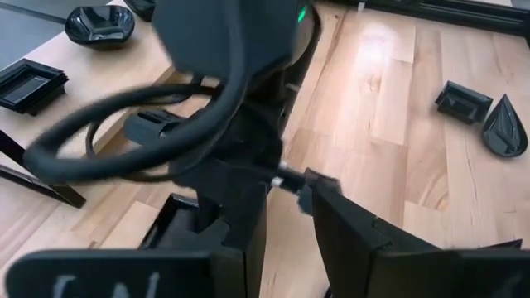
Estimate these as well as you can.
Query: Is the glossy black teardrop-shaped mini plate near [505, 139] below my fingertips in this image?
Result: No.
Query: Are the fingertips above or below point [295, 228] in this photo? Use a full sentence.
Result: In the photo, the fingertips are above point [295, 228].
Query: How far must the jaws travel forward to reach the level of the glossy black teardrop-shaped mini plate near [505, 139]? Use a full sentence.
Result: Looking down the gripper's axis, the fingertips are behind the glossy black teardrop-shaped mini plate near [505, 139] by 22.8 cm.
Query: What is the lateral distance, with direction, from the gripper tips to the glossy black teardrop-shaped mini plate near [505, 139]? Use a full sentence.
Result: Seen from the wrist camera, the glossy black teardrop-shaped mini plate near [505, 139] is offset from the fingertips by 29.4 cm to the right.
